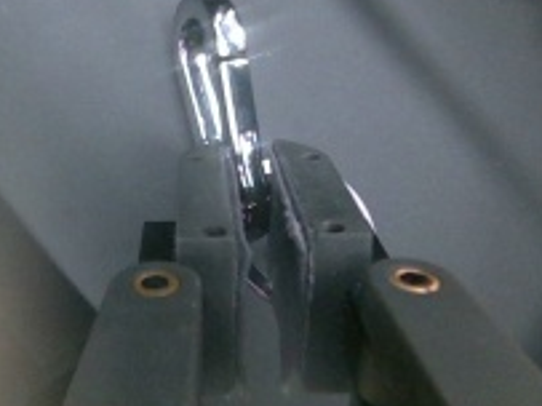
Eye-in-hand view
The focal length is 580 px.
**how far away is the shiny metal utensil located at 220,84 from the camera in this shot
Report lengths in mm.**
111

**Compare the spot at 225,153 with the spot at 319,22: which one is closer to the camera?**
spot at 225,153

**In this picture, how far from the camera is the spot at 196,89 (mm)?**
116

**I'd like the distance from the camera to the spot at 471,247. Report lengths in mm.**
141

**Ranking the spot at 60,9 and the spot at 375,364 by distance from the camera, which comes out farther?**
spot at 60,9

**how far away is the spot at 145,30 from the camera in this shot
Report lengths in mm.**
123

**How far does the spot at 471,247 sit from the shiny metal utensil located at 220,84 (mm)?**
71

